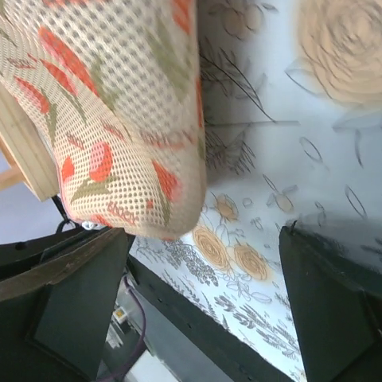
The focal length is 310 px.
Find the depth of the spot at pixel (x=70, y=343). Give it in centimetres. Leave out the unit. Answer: 9.2
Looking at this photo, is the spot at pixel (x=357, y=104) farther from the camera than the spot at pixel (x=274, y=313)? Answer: Nope.
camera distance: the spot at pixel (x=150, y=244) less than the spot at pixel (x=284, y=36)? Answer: Nope.
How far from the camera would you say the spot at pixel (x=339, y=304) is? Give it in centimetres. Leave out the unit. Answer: 8.3
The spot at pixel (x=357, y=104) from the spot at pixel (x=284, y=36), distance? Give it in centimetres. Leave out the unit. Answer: 3.2
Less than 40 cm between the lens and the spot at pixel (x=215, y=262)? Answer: Yep.
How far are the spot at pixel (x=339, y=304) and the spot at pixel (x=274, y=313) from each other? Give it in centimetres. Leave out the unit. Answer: 12.9
